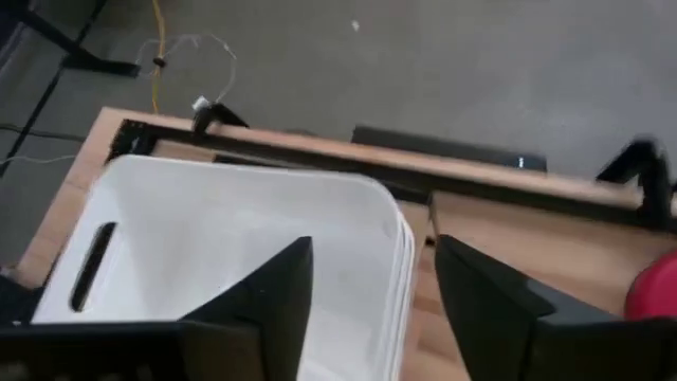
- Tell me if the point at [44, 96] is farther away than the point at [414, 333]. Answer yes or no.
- Yes.
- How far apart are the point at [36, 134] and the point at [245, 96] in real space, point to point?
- That's roughly 1.45 meters.
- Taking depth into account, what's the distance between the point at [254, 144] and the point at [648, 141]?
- Approximately 0.49 meters.
